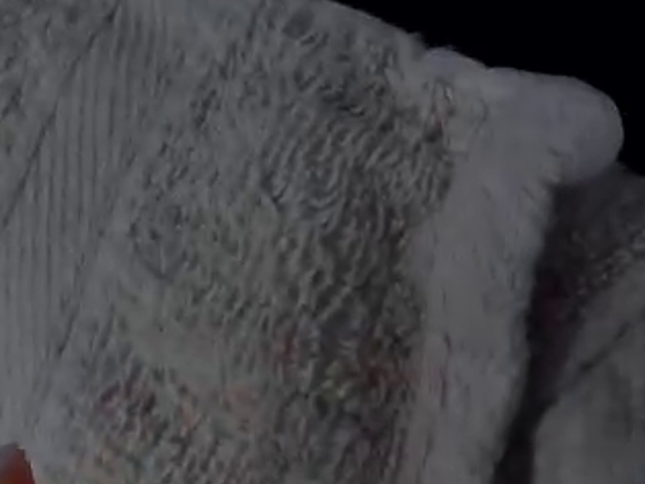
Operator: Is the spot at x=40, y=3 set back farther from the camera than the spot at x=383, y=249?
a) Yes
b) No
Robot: a)
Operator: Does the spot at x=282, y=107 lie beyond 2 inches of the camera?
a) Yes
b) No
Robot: a)
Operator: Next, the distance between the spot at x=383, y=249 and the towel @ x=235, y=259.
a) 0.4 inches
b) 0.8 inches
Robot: b)
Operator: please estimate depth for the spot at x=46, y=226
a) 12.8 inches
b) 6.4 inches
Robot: b)
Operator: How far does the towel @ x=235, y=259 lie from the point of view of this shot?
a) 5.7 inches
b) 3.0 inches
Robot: a)
